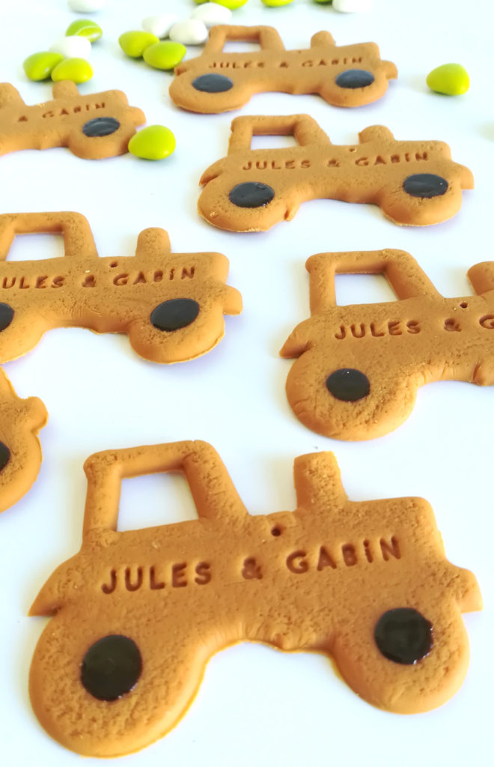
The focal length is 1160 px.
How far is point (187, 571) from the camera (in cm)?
26.6
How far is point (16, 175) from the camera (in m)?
0.37
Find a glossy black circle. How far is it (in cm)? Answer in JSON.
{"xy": [111, 667], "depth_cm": 25.3}
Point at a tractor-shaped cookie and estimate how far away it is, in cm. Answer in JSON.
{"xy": [241, 595], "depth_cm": 26.3}
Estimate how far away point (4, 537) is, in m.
0.28
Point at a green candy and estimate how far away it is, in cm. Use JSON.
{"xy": [153, 142], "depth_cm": 36.8}
